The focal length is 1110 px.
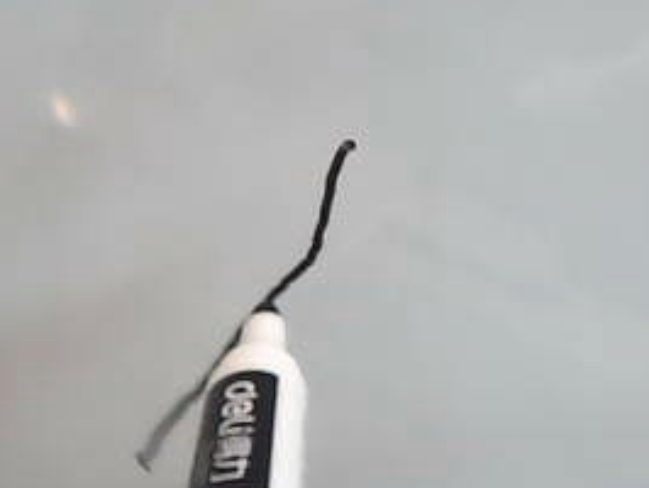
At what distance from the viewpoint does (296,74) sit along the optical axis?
0.262 meters

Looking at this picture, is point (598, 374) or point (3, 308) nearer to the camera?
point (598, 374)

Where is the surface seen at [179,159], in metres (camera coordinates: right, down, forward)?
(-0.036, -0.021, 0.272)

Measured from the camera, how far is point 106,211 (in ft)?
0.925

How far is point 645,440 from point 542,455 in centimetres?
2.3

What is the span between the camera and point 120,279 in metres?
0.287

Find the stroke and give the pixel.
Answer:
[318, 228]

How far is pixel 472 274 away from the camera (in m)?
0.252

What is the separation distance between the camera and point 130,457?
1.014 ft

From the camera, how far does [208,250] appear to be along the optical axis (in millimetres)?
275

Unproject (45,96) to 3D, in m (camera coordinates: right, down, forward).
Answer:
(-0.071, -0.037, 0.280)

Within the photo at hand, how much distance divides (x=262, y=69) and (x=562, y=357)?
96 millimetres

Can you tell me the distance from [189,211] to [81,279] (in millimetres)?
39

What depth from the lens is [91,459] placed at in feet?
1.034

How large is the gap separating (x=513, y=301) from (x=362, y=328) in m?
0.037

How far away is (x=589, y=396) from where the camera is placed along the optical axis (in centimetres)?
24.7
